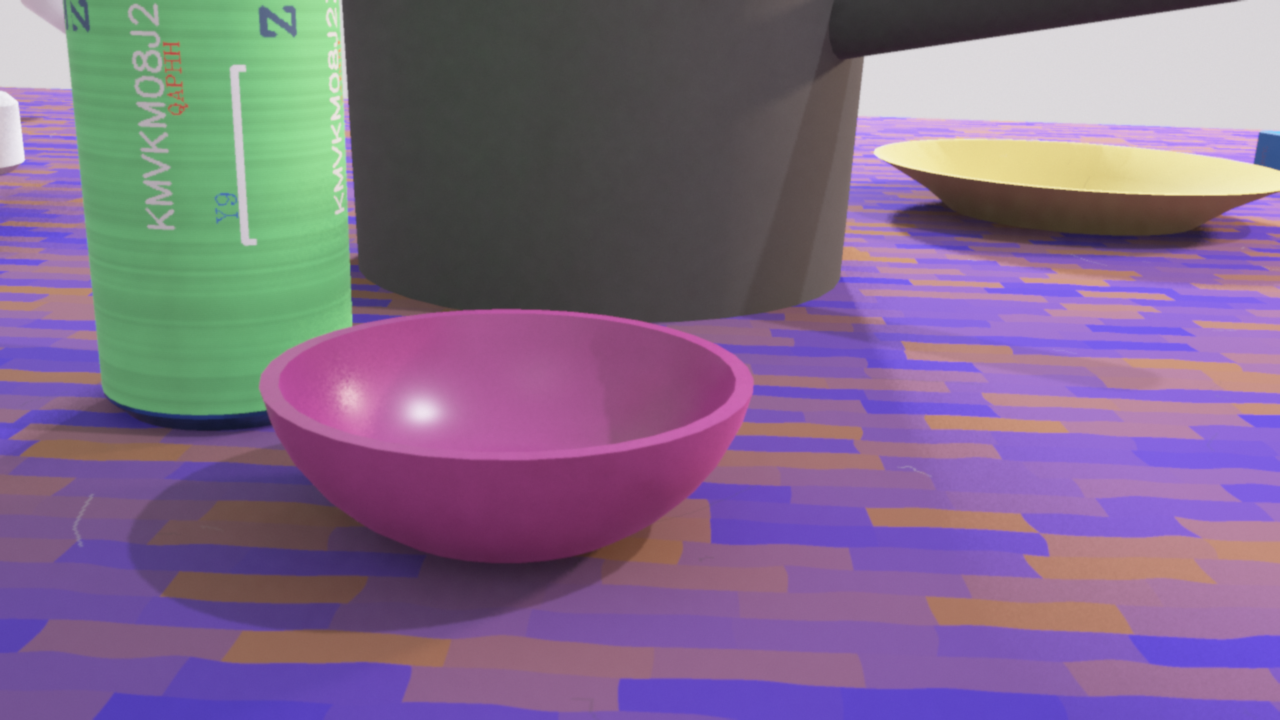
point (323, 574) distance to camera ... 0.191 m
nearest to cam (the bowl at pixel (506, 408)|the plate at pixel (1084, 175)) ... the bowl
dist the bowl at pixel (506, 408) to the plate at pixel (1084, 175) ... 0.452 m
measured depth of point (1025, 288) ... 0.400 m
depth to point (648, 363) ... 0.235 m
